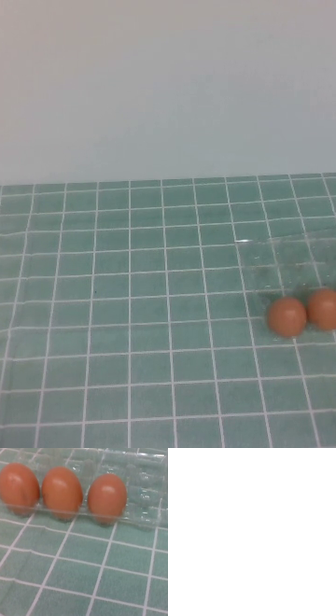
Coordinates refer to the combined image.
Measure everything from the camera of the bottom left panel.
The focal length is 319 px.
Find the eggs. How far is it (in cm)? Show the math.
Location: (18, 487)
Endpoints: (18, 463), (18, 510)
Span in pixels = 510 - 463 = 47 px
Physical span ≈ 4.7 cm
Depth = focal length × physical span / span in pixels = 319 × 4.7 / 47 = 31.9 cm
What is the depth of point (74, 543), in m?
0.336
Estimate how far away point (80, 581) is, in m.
0.300
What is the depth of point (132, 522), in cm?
37.2
